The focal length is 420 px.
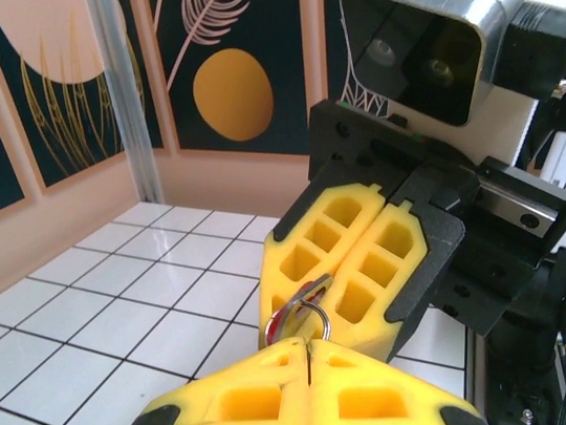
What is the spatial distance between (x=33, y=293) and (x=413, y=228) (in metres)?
0.714

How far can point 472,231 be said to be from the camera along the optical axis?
15.2cm

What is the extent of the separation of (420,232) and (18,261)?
31.38 inches

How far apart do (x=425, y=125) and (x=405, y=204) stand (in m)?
0.040

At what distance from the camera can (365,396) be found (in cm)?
7.2

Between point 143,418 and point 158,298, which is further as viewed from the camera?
point 158,298

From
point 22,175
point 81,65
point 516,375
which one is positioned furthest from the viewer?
point 81,65

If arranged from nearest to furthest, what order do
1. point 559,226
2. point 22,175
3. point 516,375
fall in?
point 559,226, point 516,375, point 22,175

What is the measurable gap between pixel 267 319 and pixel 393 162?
72 millimetres

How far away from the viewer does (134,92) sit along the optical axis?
0.897m

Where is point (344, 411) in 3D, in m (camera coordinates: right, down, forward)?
(0.011, 0.035, 0.073)

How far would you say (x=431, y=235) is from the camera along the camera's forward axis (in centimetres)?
12.7

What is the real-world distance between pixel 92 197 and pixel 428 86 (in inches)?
34.42

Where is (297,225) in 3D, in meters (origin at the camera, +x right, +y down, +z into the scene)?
(0.005, 0.004, 0.139)

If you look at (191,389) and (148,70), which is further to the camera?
(148,70)

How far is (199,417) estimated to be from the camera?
0.205 feet

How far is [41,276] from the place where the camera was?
719 millimetres

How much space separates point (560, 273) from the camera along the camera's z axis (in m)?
0.365

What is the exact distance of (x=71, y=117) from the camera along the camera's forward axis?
812 millimetres

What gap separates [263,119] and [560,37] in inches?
29.62

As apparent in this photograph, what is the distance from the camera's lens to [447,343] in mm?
496

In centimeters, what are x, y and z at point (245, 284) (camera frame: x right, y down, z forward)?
(-5.7, 11.1, 64.2)

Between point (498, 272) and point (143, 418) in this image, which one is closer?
point (143, 418)
